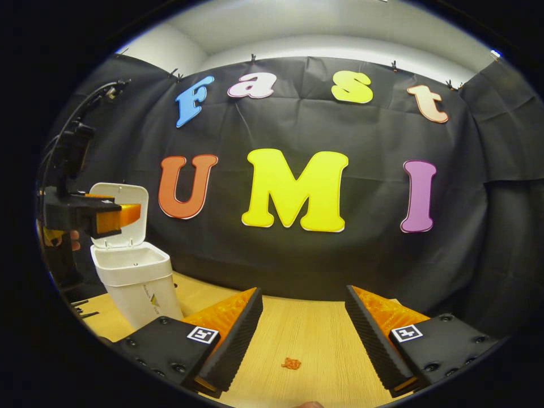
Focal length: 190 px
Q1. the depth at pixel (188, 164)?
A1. 0.737 m

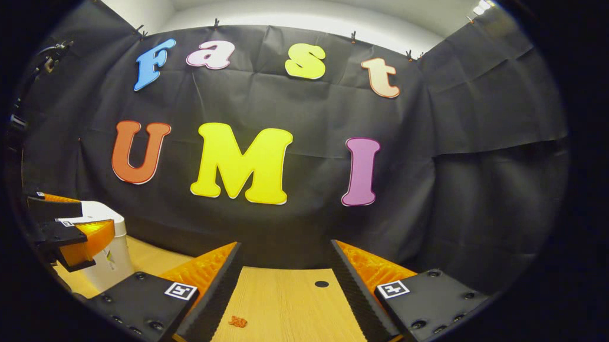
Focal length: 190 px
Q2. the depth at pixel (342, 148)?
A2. 0.720 m

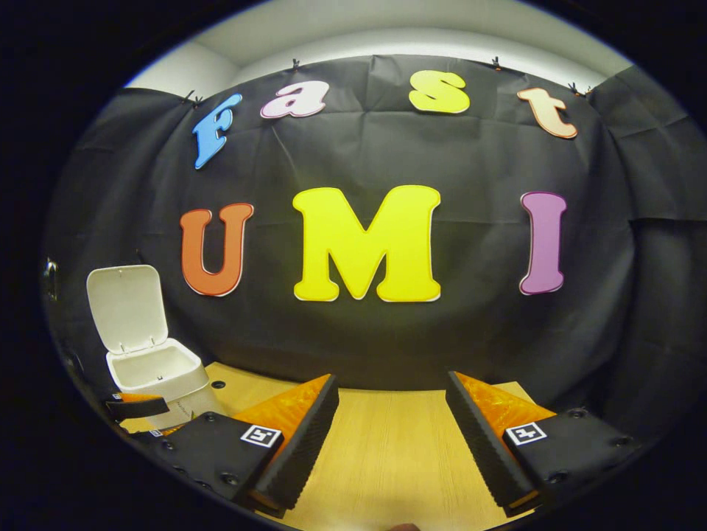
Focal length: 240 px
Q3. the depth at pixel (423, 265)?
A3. 0.461 m

